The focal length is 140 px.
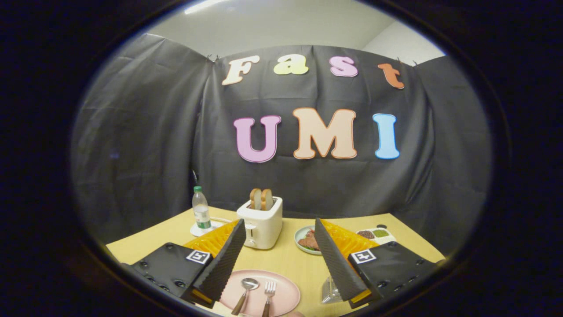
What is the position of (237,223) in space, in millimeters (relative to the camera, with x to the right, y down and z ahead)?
(-48, 69, 130)

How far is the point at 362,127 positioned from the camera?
0.699 meters

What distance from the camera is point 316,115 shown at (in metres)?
0.743

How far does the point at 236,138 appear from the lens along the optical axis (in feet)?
2.784

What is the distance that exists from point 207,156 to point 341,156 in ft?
2.779

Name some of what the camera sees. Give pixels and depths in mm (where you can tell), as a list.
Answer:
- wooden-handled metal fork (269, 293)
- pale wooden worktop (290, 259): 371 mm
- clear plastic water bottle (201, 210)
- wooden-handled metal spoon (245, 293)
- wire cutlery holder (330, 293)
- white toaster (262, 223): 407 mm

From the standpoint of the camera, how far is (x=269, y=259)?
368 millimetres

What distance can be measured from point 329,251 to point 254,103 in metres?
0.913

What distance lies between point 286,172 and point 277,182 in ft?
0.275

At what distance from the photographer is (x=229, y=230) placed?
116 mm

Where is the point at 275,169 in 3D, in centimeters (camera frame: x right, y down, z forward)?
(-5.4, 3.6, 81.2)

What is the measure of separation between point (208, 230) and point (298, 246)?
1.208ft

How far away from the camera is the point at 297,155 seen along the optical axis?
78.0 centimetres

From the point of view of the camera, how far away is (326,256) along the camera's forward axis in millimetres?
94

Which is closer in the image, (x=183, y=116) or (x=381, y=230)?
(x=381, y=230)

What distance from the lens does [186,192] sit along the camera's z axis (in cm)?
84.8

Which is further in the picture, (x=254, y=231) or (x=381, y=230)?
(x=381, y=230)

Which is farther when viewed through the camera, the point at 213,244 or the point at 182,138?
the point at 182,138
